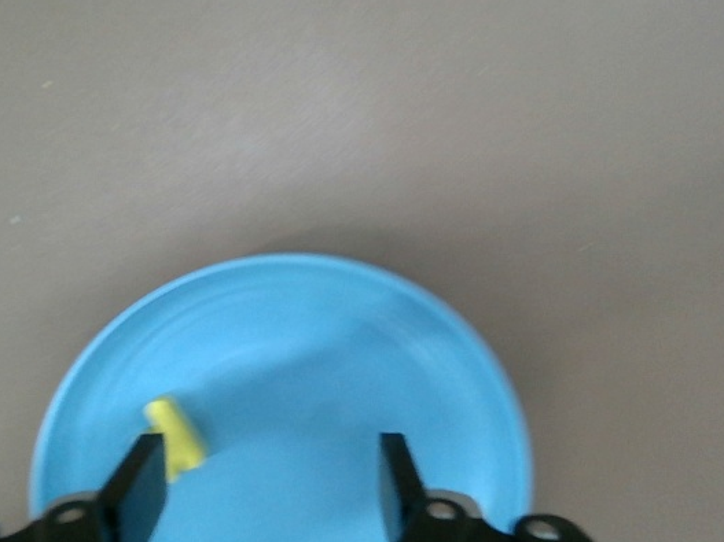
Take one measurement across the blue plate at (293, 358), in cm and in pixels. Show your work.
True span ≈ 19.2 cm
Edge pixels: (46, 416), (521, 416)
Apparent span = 521 - 46 = 475 px
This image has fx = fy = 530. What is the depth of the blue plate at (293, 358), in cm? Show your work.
Distance from the camera = focal length · true span / apparent span = 530 · 19.2 / 475 = 21.4 cm
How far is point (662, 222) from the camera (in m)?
0.238
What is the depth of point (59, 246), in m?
0.223
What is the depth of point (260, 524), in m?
0.233
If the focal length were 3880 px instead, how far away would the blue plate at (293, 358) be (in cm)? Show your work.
Distance from the camera = focal length · true span / apparent span = 3880 · 19.2 / 475 = 156.8 cm
